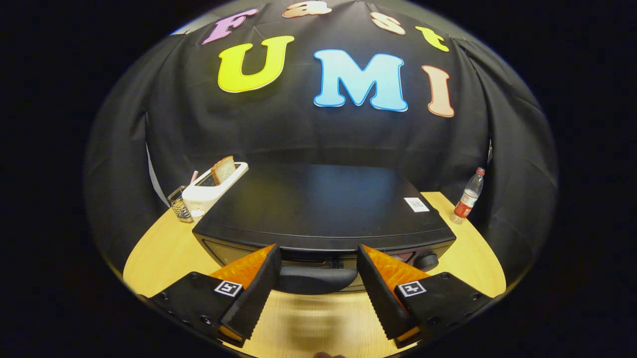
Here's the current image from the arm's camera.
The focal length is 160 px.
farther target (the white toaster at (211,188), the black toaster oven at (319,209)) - The white toaster
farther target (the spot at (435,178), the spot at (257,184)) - The spot at (435,178)
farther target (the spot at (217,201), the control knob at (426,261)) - The spot at (217,201)
